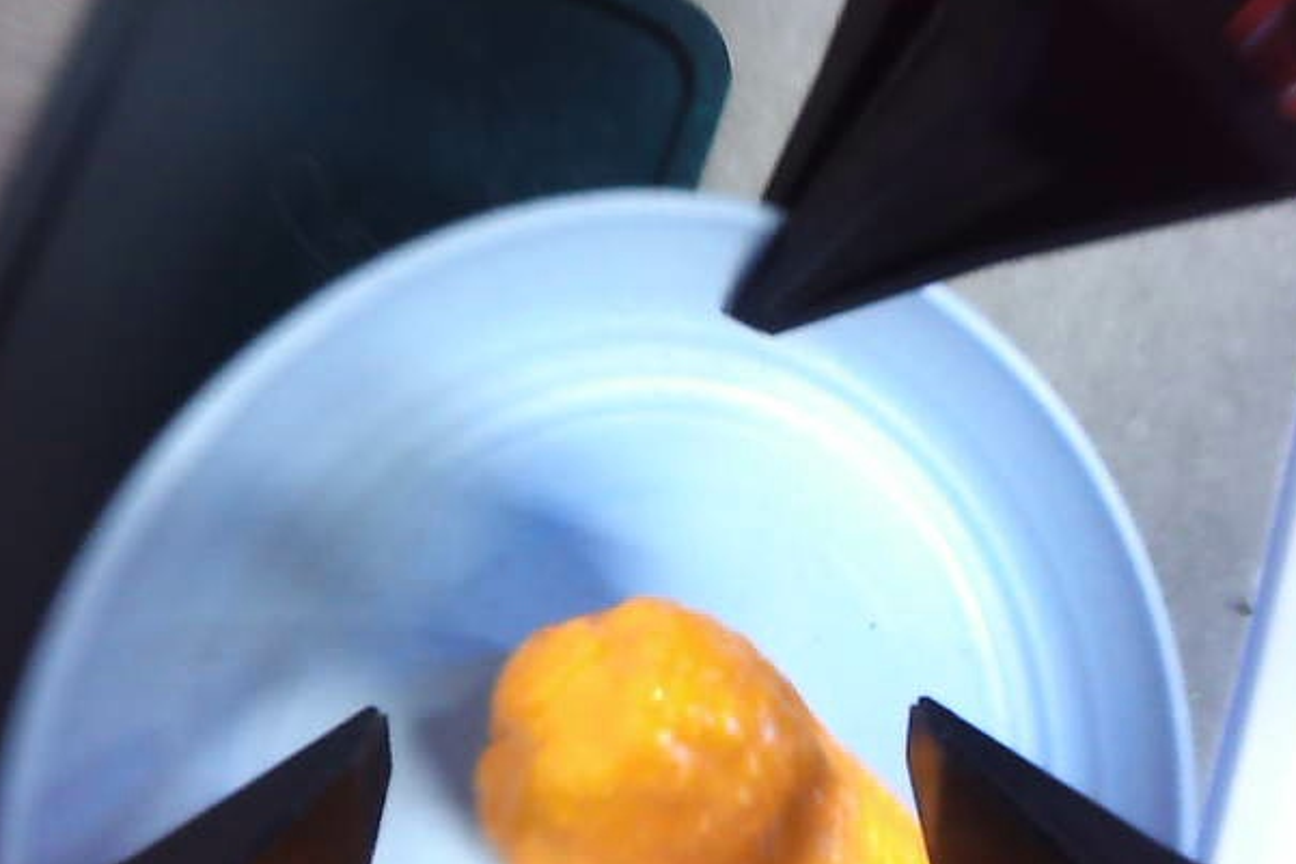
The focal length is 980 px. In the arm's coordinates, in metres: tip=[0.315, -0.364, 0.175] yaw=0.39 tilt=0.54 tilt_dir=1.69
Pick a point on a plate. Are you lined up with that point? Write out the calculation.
Plate: at (518, 427)
Where the gripper would land: (650, 725)
Offset right in the picture ~ -0.017 m
Offset up in the picture ~ 0.053 m
Picture right, in the arm's axes = (cos(yaw), sin(yaw)) = (cos(0.39), sin(0.39)) = (0.925, 0.380)
Picture up, in the arm's axes = (-sin(yaw), cos(yaw)) = (-0.380, 0.925)
Move = offset right * picture right + offset up * picture up = -0.017 * (0.925, 0.380) + 0.053 * (-0.380, 0.925) = (-0.036, 0.043) m
Goal = tip + move = (0.315, -0.364) + (-0.036, 0.043) = (0.279, -0.321) m
Distance to move = sqrt((-0.036)**2 + 0.043**2) = 0.056 m
Lined up (within 0.02 m)? 0.056 >= 0.02, so no
